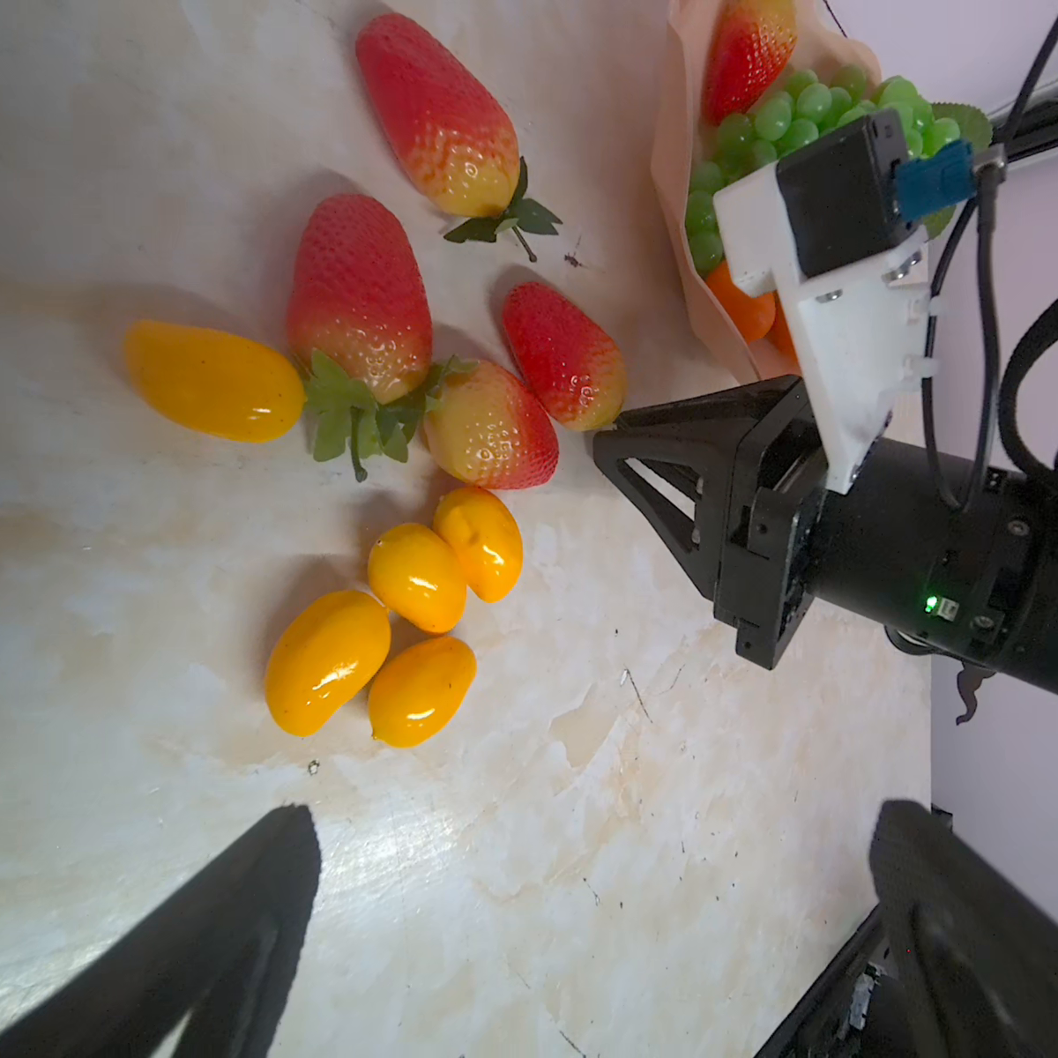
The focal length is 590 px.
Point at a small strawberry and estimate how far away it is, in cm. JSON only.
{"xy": [489, 431], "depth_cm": 18.9}
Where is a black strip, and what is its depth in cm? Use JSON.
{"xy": [1048, 130], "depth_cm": 66.9}
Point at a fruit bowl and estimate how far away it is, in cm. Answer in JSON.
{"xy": [824, 49], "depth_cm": 34.8}
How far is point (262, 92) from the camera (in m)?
0.167
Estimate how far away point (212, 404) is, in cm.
14.1
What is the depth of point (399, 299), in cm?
16.7
